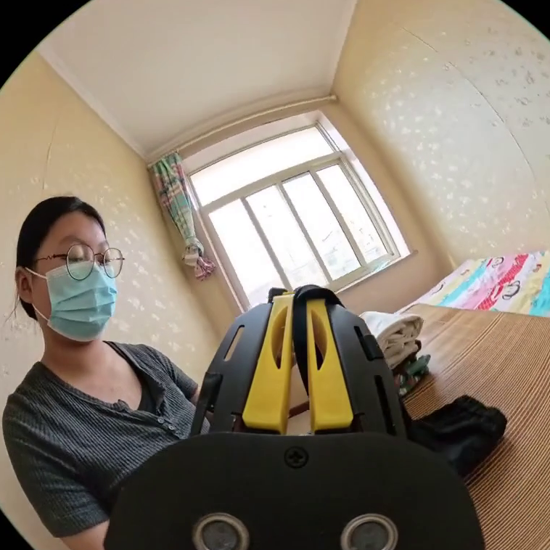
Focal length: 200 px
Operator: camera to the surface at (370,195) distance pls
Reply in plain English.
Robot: The estimated depth of the surface at (370,195) from the camera is 179.0 centimetres.
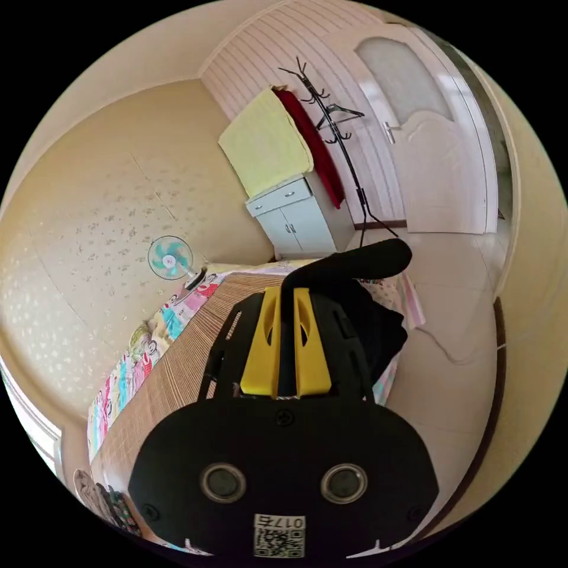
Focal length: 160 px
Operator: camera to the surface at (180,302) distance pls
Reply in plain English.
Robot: The estimated depth of the surface at (180,302) from the camera is 99.5 centimetres.
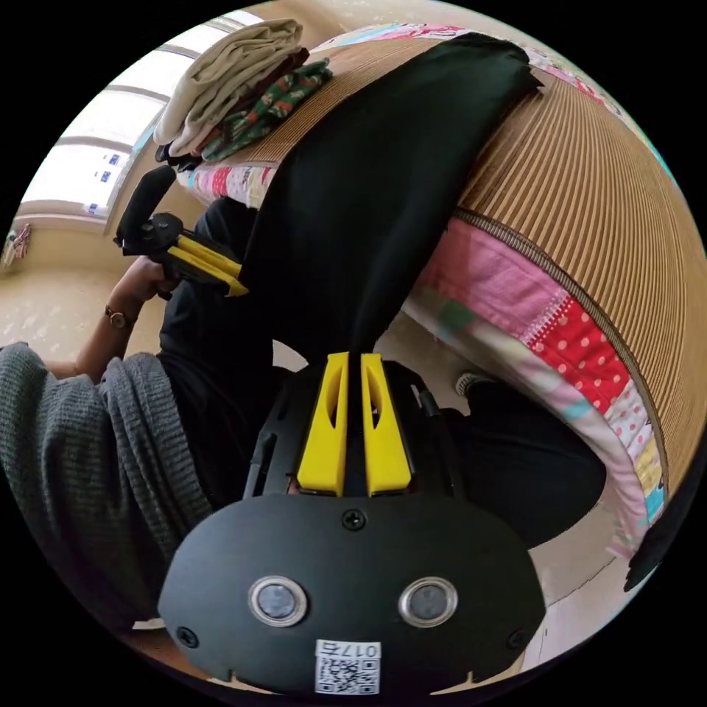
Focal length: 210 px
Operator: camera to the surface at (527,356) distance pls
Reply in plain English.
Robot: The estimated depth of the surface at (527,356) from the camera is 12.2 centimetres.
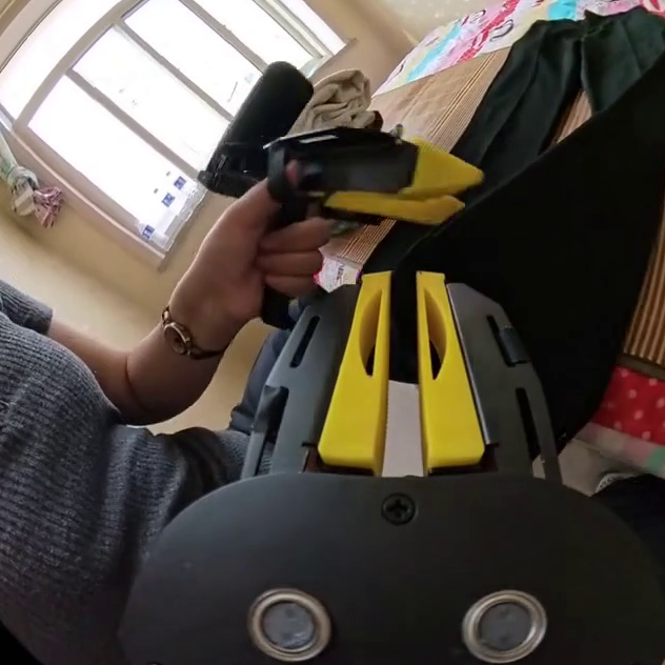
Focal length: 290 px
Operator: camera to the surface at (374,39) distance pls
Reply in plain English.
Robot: The estimated depth of the surface at (374,39) from the camera is 116.5 centimetres.
